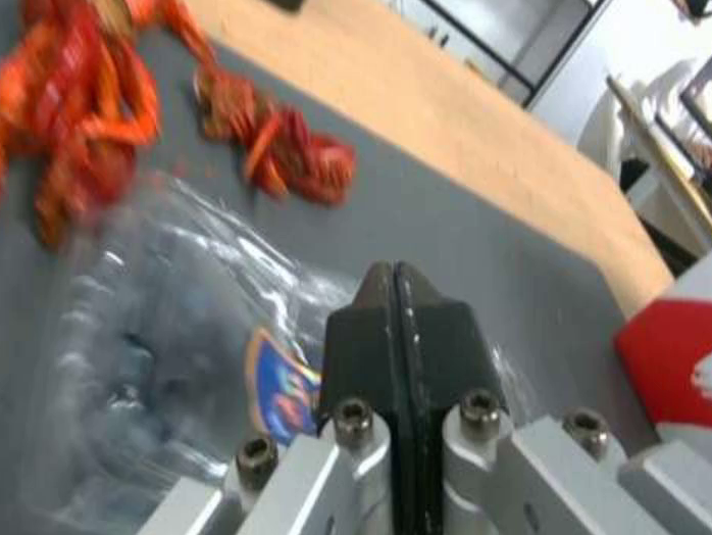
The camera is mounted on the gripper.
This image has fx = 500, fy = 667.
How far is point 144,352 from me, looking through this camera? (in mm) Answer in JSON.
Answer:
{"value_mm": 182}
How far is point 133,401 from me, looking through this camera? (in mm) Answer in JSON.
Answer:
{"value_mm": 170}
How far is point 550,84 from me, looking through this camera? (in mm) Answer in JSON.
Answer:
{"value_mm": 2967}
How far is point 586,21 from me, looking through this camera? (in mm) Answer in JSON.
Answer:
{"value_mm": 2840}
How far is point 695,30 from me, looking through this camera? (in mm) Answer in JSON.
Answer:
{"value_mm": 2743}
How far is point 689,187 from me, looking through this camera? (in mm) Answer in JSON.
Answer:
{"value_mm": 1306}
